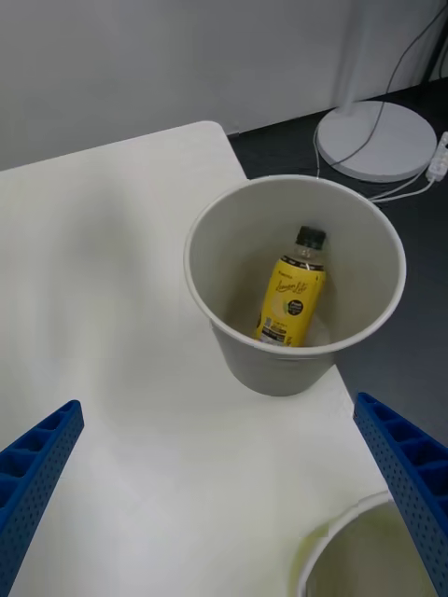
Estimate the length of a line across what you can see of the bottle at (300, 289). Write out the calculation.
Actual size ≈ 6.0 cm
Edge pixels: (270, 279), (318, 295)
Apparent size = √((318 - 270)² + (295 - 279)²) = 51 px
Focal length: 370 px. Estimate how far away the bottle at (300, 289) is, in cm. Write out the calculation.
Depth = focal length × actual size / apparent size = 370 × 6.0 / 51 = 43.5 cm
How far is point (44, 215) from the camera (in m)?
0.71
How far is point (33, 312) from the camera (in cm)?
60.1
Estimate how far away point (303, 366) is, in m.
0.35
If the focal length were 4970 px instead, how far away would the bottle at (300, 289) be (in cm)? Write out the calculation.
Depth = focal length × actual size / apparent size = 4970 × 6.0 / 51 = 584.7 cm
